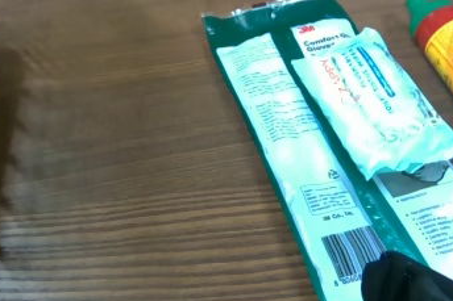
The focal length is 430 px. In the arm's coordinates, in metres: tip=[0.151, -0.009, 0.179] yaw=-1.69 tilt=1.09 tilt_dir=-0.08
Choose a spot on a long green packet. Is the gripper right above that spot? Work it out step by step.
Long green packet: pixel (416, 213)
Where the gripper would land: below the image
Gap right in the image ≈ 0.152 m
Gap up in the image ≈ 0.091 m
Image right, in the arm's axes = (cos(yaw), sin(yaw)) = (cos(-1.69), sin(-1.69)) = (-0.119, -0.993)
Image up, in the arm's axes = (-sin(yaw), cos(yaw)) = (0.993, -0.119)
Move = gap right × image right + gap up × image up = 0.152 × (-0.119, -0.993) + 0.091 × (0.993, -0.119) = (0.072, -0.162) m
Goal = tip + move = (0.151, -0.009) + (0.072, -0.162) = (0.223, -0.171) m
Distance to move = √(0.072² + (-0.162)²) = 0.177 m
Lined up (within 0.02 m)? 0.177 ≥ 0.02, so no
